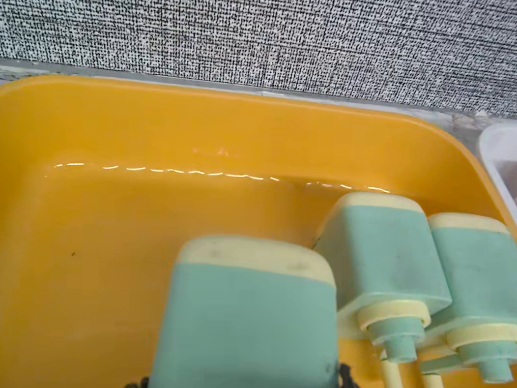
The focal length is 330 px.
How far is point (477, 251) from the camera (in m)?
0.184
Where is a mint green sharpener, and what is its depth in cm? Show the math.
Position in the image: (247, 319)
Opposite edges: (153, 369), (338, 364)
Apparent span = sqrt((338 - 153)^2 + (369 - 364)^2) = 185 px
Physical span: about 4.6 cm
Depth = focal length * physical span / apparent span = 330 * 4.6 / 185 = 8.2 cm
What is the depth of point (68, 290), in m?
0.215
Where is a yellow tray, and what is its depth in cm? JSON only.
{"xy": [109, 114], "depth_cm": 24.3}
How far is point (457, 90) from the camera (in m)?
0.422
